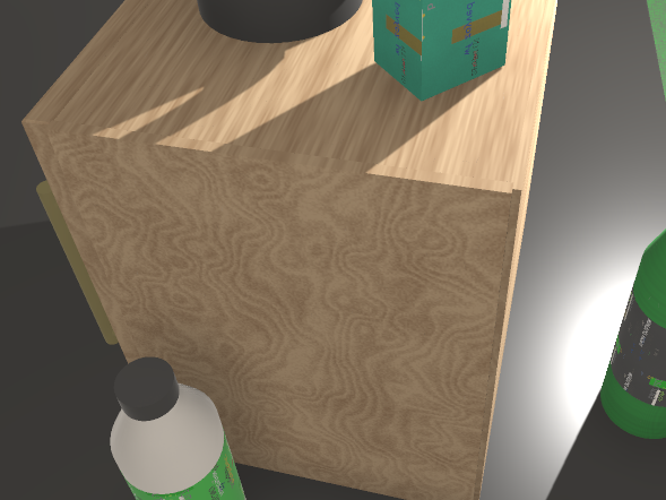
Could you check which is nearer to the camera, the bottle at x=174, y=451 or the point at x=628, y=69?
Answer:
Going with the bottle at x=174, y=451.
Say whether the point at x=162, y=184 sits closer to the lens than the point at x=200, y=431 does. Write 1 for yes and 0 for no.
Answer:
1
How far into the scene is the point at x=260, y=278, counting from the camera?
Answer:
It's roughly 39.0 centimeters from the lens.
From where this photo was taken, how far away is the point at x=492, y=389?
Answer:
Approximately 41.0 centimeters.
